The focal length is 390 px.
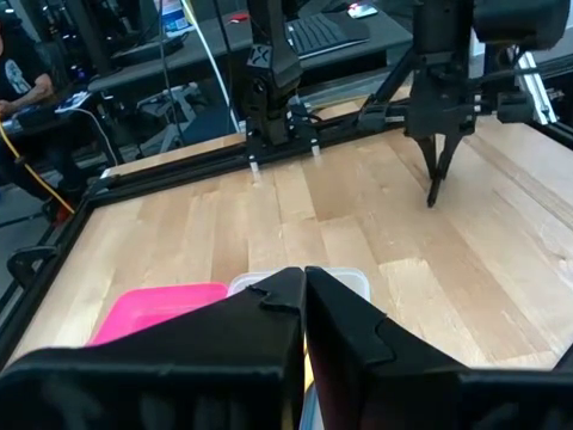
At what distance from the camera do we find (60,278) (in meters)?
0.53

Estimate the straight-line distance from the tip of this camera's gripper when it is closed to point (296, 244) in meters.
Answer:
0.37

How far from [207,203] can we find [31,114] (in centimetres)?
160.0

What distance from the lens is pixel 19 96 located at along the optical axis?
72.73 inches

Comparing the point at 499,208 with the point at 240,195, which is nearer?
the point at 499,208

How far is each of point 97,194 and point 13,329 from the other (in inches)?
12.27

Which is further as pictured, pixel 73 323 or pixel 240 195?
pixel 240 195

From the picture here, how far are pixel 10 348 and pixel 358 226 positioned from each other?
17.28 inches

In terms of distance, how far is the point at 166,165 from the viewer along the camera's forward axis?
736 millimetres

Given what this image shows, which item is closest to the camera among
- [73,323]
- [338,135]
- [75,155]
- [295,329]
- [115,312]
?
[295,329]

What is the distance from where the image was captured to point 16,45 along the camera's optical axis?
1.82 metres

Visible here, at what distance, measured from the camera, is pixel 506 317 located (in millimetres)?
337

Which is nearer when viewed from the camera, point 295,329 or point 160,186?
point 295,329

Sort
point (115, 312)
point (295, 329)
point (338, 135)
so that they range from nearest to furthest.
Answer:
point (295, 329) → point (115, 312) → point (338, 135)

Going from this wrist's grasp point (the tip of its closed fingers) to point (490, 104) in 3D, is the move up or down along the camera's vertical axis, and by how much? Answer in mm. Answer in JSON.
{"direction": "up", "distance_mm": 138}

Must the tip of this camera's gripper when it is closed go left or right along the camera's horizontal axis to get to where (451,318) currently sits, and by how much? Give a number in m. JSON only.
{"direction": "right", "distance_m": 0.142}

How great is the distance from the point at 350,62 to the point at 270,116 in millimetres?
371

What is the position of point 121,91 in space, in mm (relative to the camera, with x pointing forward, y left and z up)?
(950, 421, 314)

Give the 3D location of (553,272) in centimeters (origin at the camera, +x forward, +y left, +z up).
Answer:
(36.5, -23.9, -5.2)

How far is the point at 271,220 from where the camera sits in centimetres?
53.1

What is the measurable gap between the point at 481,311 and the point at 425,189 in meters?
0.20

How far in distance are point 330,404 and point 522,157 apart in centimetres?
54.5

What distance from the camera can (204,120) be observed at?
194.7 cm

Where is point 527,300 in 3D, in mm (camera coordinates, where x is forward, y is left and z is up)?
(346, -206, -74)

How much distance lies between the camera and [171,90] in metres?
0.97

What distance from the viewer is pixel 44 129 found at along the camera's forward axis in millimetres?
1698

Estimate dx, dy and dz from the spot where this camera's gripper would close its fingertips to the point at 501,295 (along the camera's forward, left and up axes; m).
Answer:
(0.246, -0.189, -0.052)
